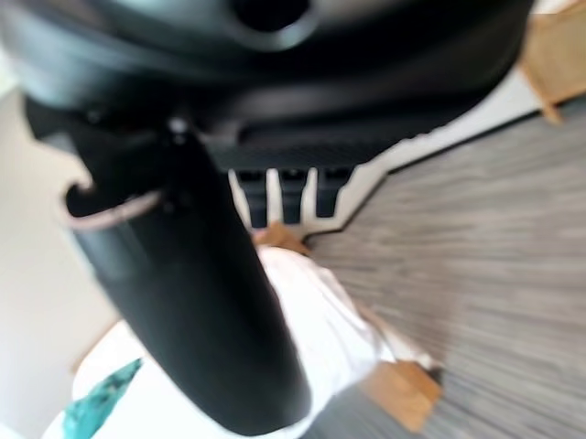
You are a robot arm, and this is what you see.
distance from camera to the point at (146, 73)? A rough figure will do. That's 5cm.
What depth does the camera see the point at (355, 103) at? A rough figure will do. The point at (355, 103) sits about 5cm away.
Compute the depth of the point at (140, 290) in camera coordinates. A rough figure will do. The point at (140, 290) sits about 6cm away.
